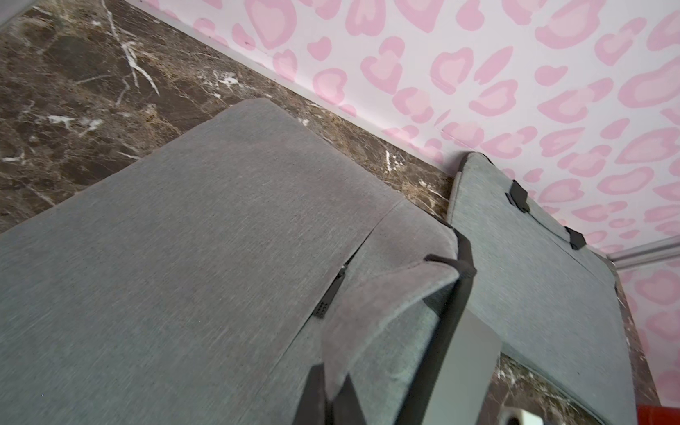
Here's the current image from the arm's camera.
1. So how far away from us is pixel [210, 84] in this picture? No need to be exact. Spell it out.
thirty-seven centimetres
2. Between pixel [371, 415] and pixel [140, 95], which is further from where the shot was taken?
pixel [140, 95]
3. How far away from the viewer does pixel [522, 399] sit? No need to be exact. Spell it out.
thirty-nine centimetres
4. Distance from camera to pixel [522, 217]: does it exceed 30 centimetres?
yes
